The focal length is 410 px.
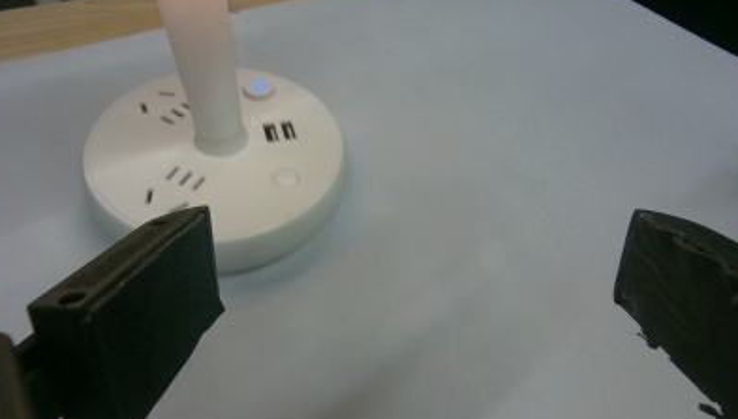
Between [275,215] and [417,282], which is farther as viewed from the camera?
[417,282]

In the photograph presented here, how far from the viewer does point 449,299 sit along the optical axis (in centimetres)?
19.3

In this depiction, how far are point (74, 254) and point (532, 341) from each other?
0.686 feet

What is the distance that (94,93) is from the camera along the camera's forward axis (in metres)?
0.244

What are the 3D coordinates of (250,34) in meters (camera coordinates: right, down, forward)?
(-0.087, -0.129, 0.301)

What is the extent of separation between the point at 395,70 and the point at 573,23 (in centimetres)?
21.7

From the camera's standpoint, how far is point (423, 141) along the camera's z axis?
0.843 feet

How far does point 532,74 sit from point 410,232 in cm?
19.8

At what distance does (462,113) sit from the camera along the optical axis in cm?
28.0

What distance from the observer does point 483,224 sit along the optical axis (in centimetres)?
22.3

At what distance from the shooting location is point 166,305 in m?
0.073

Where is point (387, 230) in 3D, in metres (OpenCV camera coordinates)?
(0.010, 0.011, 0.212)

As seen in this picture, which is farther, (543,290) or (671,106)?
(671,106)

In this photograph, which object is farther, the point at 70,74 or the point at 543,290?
the point at 70,74

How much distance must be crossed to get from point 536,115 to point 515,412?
0.206 metres

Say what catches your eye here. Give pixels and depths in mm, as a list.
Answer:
- plain round button (284, 179): 185 mm
- lit blue button (256, 87): 217 mm
- upright white stem (199, 57): 149 mm

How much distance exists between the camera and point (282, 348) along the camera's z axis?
16.9cm

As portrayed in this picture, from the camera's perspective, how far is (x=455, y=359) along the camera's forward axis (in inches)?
6.94
